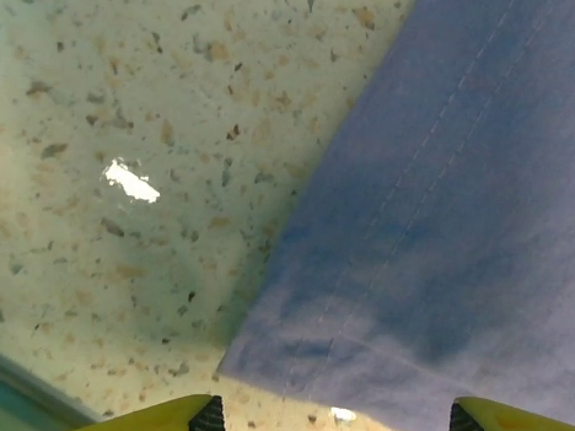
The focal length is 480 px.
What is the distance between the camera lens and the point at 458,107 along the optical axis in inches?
3.49

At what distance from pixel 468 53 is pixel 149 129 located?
0.061m

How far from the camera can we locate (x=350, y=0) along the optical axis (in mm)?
85

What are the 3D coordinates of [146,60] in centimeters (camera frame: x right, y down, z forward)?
(-2.5, -2.8, 9.0)

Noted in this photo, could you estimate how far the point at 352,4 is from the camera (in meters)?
0.085

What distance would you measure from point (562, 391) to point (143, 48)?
0.380ft

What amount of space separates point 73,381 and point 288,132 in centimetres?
7.4

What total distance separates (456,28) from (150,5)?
0.178 ft

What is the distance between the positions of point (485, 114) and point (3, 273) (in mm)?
102

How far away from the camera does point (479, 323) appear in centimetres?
10.1

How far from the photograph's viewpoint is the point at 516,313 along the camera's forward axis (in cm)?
10.0

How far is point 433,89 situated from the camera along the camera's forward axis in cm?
8.8

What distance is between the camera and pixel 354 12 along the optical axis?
8.6cm

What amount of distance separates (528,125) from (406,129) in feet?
0.078

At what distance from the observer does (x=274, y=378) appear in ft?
0.352

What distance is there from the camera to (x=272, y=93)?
3.57 inches

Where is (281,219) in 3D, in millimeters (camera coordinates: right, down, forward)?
(-1, 1, 97)

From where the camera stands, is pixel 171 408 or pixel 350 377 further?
pixel 350 377

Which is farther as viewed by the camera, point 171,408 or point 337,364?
point 337,364

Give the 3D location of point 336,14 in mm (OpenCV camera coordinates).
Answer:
(9, -36, 86)
